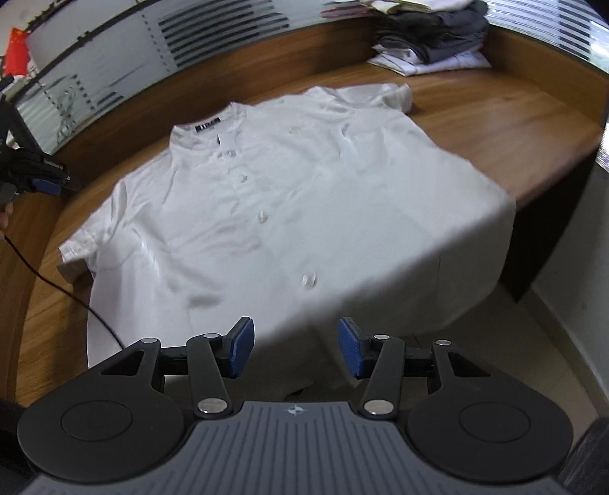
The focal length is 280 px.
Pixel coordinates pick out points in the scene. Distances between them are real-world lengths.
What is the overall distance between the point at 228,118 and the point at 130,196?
0.741ft

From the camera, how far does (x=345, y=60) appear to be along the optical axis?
551 millimetres

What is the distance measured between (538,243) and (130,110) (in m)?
1.084

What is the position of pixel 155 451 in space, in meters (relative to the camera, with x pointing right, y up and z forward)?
(-0.027, -0.034, 0.036)

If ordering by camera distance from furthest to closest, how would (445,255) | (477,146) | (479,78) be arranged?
1. (479,78)
2. (477,146)
3. (445,255)

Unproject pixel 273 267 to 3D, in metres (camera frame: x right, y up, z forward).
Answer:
(-0.027, -0.007, 0.232)

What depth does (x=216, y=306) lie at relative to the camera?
22.0 centimetres

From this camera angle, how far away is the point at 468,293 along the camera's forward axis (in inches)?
10.60

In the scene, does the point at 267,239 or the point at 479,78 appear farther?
the point at 479,78

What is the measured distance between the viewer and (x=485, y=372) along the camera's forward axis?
60 mm

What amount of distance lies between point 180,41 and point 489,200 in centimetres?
59.8

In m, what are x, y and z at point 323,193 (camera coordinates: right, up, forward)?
(0.017, 0.066, 0.279)

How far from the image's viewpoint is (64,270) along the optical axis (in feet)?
0.913

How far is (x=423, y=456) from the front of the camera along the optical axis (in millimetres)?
38

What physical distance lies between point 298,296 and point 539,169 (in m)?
0.324

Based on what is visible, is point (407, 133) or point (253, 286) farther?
point (407, 133)

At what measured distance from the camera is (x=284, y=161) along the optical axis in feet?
1.085

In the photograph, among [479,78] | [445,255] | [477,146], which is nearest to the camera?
[445,255]

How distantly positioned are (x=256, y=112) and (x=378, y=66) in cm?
32.1

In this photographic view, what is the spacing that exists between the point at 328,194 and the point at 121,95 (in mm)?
507

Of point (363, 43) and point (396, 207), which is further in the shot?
point (363, 43)

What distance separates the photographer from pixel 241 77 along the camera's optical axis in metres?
0.503

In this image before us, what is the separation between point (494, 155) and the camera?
272 millimetres
